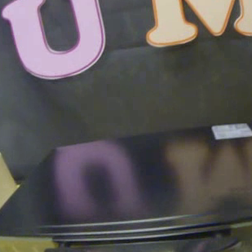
> From the camera, how far is the black toaster oven at (172, 189)? [centimeters]
21.4 centimeters.
> For this image, is the dark handle at (143, 251) less than 7 centimeters away from the camera? Reply YES or NO.
NO.
> i need the depth for pixel (2, 183)
[centimeters]
56.1 centimeters.
> How far does the camera sit from pixel (108, 43)? [centimeters]
62.2 centimeters.
> What's the camera's distance to pixel (228, 67)? [centimeters]
59.4 centimeters.
> How much distance lies between the black toaster oven at (172, 189) and the dark handle at (143, 251), point to point? [centimeters]
7.2 centimeters.
